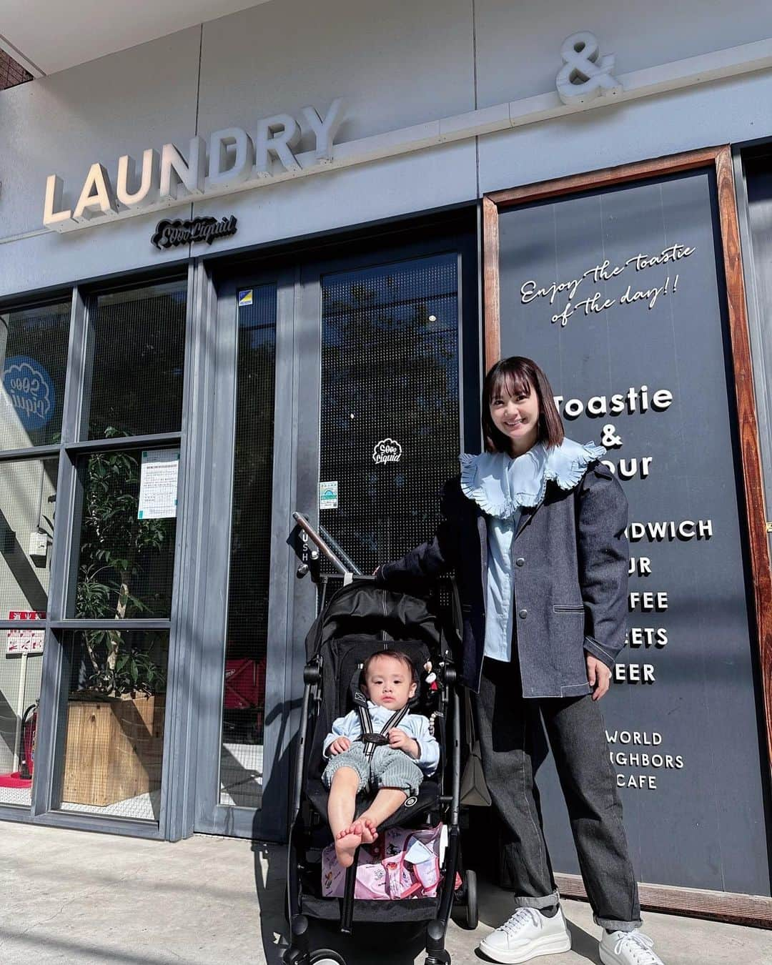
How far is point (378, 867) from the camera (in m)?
2.336
